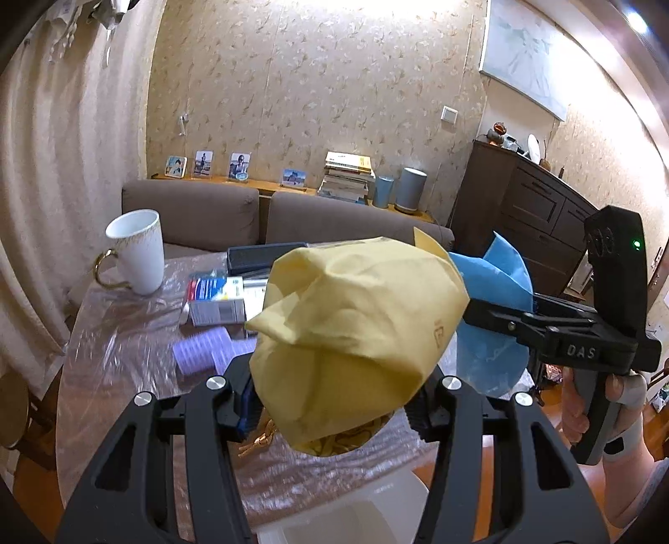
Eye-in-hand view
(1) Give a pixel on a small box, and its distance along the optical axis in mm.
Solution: <217, 301>, 299 mm
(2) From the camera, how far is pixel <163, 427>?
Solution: Pixel <163, 427> has a depth from the camera of 59 mm.
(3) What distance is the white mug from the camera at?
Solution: The white mug is at a depth of 277 mm.
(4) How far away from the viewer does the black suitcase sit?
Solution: The camera can't see the black suitcase from here.
